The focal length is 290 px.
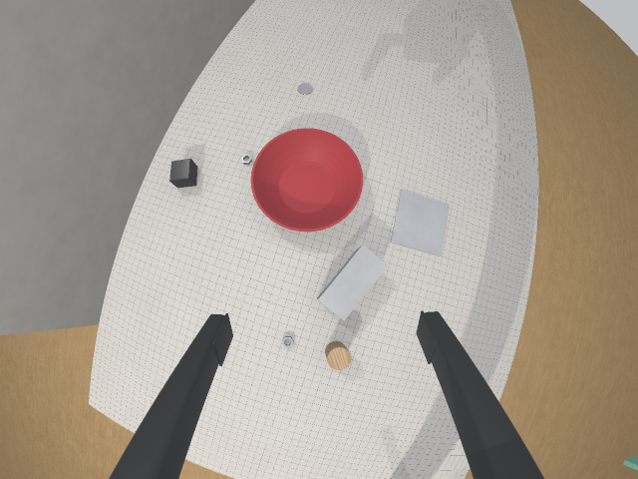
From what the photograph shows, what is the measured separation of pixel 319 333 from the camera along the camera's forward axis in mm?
336

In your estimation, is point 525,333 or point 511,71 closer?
point 511,71

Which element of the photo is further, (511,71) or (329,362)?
(511,71)

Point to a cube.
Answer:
(183, 173)

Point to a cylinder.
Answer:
[337,355]

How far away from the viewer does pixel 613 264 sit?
105.1 cm

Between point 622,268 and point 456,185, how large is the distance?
185.8 cm

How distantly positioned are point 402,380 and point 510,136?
43.8cm

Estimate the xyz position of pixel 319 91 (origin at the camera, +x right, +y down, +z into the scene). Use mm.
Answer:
(1, -225, 393)

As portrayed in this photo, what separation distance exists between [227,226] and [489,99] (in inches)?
19.49

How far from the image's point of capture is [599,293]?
101.6cm

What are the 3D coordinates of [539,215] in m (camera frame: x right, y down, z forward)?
(1.044, -0.116, 1.064)

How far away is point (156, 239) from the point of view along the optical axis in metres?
0.345

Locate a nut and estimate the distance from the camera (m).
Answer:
(287, 345), 0.325 m

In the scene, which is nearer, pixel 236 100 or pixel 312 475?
pixel 312 475

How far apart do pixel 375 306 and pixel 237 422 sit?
0.780ft

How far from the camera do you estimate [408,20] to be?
0.438 metres

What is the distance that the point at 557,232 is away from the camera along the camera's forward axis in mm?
1057

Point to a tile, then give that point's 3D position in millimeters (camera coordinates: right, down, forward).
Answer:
(420, 223), at (134, -22, 363)

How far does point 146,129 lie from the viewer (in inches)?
25.31

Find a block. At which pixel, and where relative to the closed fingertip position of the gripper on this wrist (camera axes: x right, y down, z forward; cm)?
(352, 282), offset (3.4, 1.3, 19.7)

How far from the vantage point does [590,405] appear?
0.905 meters

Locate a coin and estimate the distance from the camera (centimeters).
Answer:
[305, 89], 39.1 centimeters
